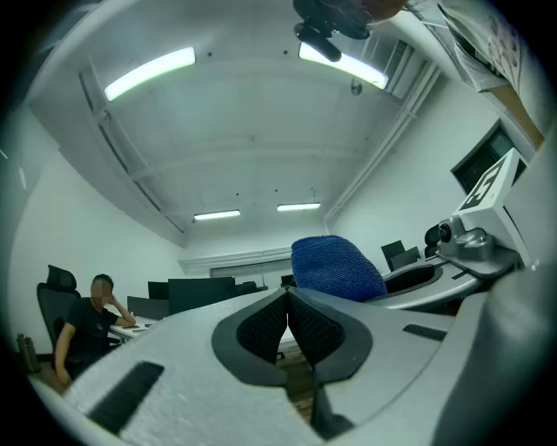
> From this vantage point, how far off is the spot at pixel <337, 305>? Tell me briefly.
Estimated at 0.07m.
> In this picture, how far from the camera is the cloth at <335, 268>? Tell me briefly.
Somewhere near 0.09m.
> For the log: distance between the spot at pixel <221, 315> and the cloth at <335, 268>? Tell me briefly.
Looks like 0.08m.
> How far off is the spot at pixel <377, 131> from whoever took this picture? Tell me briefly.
Looks like 2.13m.
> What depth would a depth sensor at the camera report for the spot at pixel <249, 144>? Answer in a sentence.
The camera is 2.30m from the spot at pixel <249, 144>.
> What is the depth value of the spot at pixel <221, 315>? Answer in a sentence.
Its depth is about 0.06m.
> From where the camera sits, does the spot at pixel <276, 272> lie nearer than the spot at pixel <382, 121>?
no
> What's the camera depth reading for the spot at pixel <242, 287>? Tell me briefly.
2.03m.
